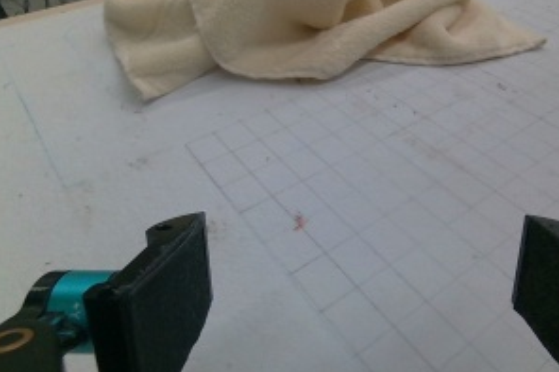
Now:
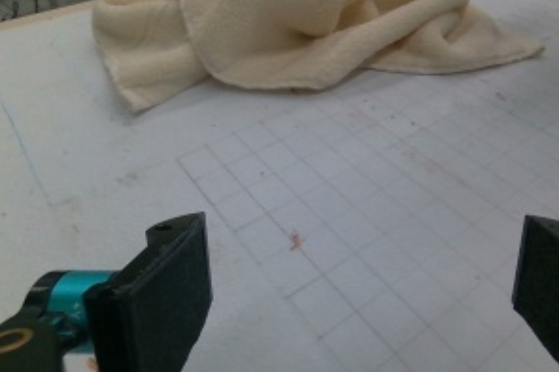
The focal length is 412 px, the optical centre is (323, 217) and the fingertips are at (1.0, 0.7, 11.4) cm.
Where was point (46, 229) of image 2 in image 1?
[61, 209]
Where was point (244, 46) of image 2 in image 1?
[251, 37]
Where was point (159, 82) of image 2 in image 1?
[169, 71]
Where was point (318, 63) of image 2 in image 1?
[323, 54]
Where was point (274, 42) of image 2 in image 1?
[280, 34]
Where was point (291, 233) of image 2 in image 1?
[295, 214]
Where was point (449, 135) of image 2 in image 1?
[450, 123]
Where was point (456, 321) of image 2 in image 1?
[453, 297]
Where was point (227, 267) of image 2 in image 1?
[233, 246]
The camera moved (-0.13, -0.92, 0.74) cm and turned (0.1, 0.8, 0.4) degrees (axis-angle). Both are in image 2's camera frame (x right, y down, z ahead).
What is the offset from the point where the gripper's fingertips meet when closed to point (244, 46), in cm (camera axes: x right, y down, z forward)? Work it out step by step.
Same point in image 1: (251, 37)
Lens distortion: small
Corrected for the turn = (251, 37) rotated by (-0.1, -0.8, -0.4) degrees = (244, 38)
Shift in y = 38 − 46 = -8 px, too small to triangulate
Depth by eye ≈ 29.0 cm
Right of the camera = (x − centre x) × depth / focal length = (244 − 323) × 29.0 / 412 = -5.6 cm
Down from the camera = (y − centre y) × depth / focal length = (46 − 217) × 29.0 / 412 = -12.0 cm
Offset = (right, down, depth) − fingertips = (-5.6, -12.0, 29.0) − (1.0, 0.7, 11.4) = (-6.6, -12.7, 17.6) cm
Between the fingers? no
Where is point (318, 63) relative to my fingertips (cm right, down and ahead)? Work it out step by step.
Same point in image 1: (323, 54)
Lens distortion: small
Corrected for the turn = (323, 54) rotated by (-0.1, -0.8, -0.4) degrees = (316, 55)
Shift in y = 55 − 63 = -8 px, too small to triangulate
Depth by eye ≈ 28.7 cm
Right of the camera = (x − centre x) × depth / focal length = (318 − 323) × 28.7 / 412 = -0.3 cm
Down from the camera = (y − centre y) × depth / focal length = (63 − 217) × 28.7 / 412 = -10.7 cm
Offset = (right, down, depth) − fingertips = (-0.3, -10.7, 28.7) − (1.0, 0.7, 11.4) = (-1.3, -11.4, 17.3) cm
Between the fingers? no
